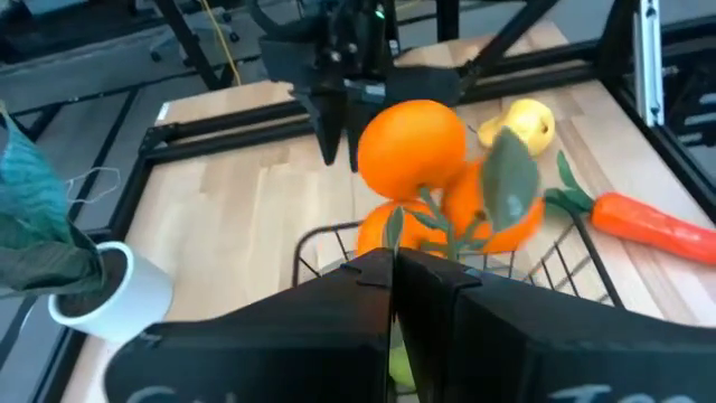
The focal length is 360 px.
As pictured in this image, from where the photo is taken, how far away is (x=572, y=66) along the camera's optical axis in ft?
1.76

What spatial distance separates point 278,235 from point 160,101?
95.50 inches

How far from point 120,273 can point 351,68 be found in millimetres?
336

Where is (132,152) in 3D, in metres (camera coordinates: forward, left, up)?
(2.122, 1.350, 0.310)

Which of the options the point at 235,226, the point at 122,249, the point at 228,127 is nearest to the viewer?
the point at 122,249

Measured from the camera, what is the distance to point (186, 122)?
62.9 centimetres

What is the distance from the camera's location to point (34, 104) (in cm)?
276.4

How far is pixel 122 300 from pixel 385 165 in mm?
327

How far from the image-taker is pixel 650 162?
43.1 cm

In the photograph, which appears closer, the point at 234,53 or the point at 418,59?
the point at 418,59

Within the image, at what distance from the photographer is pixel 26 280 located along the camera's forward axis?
296 millimetres

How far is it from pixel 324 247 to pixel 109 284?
0.779ft

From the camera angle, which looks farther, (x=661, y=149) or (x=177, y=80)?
(x=177, y=80)

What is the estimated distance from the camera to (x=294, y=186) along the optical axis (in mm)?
515

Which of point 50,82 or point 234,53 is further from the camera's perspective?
point 50,82

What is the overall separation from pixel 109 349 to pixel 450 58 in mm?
647

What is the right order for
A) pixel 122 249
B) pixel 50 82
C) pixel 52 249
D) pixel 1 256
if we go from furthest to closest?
pixel 50 82 > pixel 122 249 > pixel 52 249 > pixel 1 256

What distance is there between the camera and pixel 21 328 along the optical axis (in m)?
1.46

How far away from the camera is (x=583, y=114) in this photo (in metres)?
0.49

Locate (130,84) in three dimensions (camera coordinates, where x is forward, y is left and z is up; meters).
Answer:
(2.649, 1.705, 0.892)

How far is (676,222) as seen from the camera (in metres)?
0.35

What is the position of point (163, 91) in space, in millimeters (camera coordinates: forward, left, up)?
(2490, 1367, 790)

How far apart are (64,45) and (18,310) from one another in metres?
2.72
